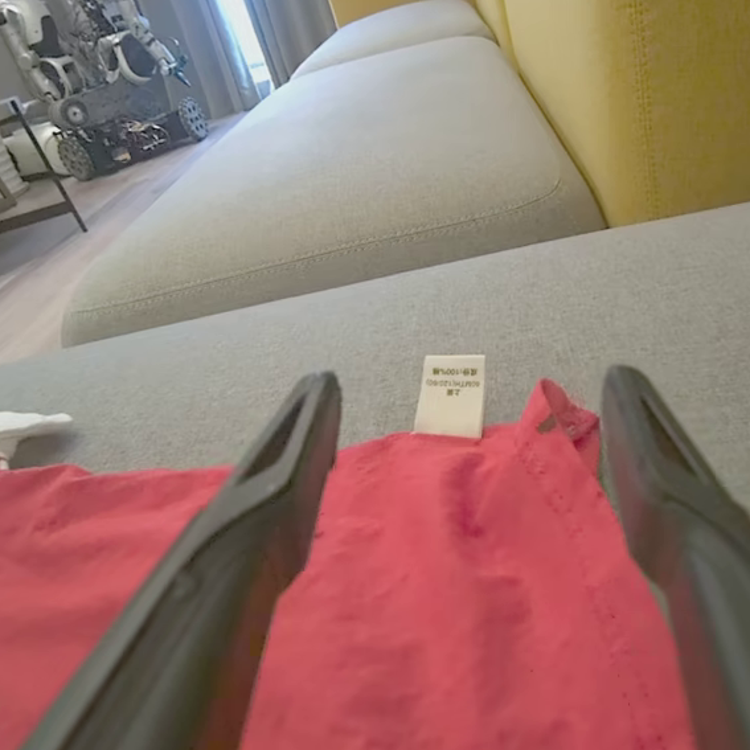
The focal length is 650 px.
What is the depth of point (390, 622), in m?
0.181
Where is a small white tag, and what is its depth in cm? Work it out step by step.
Pixel: (453, 373)
Edge pixels: (420, 393), (483, 397)
Apparent size = √((483 − 420)² + (397 − 393)²) = 63 px
Real size ≈ 2.6 cm
Distance from the camera = focal length × real size ÷ apparent size = 650 × 2.6 ÷ 63 = 26.8 cm
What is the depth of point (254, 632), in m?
0.074
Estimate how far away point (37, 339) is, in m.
1.502
